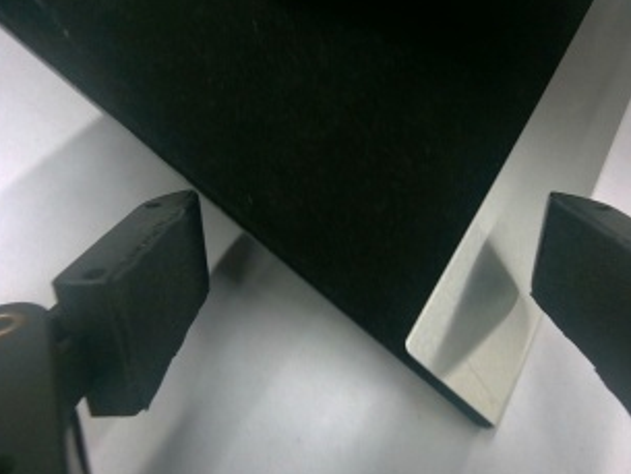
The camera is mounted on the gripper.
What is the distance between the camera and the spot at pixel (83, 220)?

11.1 cm

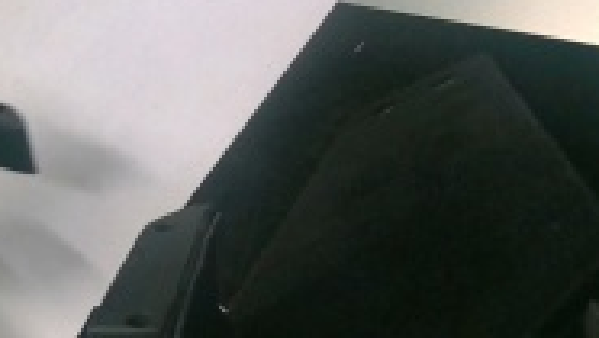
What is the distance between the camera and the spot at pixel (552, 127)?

17.6 cm

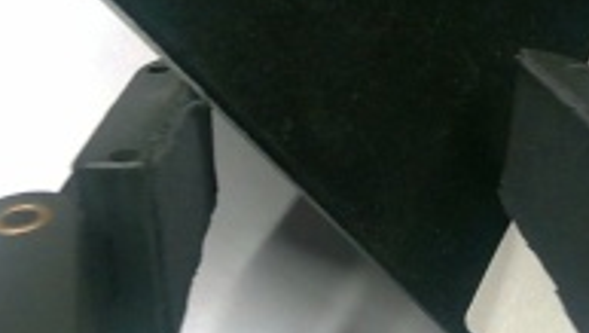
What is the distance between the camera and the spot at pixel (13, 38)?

14.7 cm

